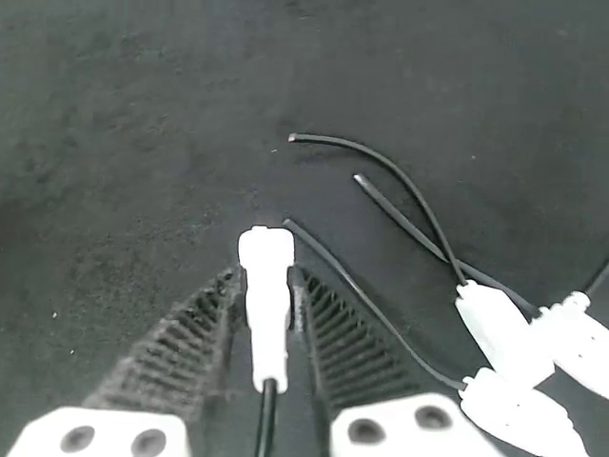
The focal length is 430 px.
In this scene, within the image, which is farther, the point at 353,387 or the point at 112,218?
the point at 112,218

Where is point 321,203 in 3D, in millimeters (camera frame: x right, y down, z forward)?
(11, -10, 224)

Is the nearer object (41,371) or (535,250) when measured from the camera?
(41,371)

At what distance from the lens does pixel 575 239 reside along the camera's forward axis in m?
0.241

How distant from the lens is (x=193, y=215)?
0.217m

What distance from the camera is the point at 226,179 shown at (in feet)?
0.714

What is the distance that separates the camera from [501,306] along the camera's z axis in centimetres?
21.2

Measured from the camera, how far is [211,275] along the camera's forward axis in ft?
0.723

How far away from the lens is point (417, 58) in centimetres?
22.4

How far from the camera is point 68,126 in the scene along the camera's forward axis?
20.9 cm

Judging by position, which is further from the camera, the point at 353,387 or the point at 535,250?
the point at 535,250

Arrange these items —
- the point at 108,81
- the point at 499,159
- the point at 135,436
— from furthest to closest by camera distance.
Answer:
the point at 499,159, the point at 108,81, the point at 135,436

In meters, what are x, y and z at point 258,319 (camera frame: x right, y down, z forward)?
(-0.011, 0.027, 0.119)

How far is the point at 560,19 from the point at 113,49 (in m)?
0.231

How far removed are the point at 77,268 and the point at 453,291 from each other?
7.65 inches

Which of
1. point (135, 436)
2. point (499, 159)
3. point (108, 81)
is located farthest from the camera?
point (499, 159)

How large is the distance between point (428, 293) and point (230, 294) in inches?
5.89

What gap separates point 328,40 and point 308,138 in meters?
0.050

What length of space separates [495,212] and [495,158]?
0.029m

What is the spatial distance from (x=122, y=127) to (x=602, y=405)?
11.97 inches

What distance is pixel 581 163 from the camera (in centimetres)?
23.9

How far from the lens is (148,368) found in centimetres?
8.8

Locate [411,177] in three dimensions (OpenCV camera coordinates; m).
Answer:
(0.060, -0.024, 0.229)
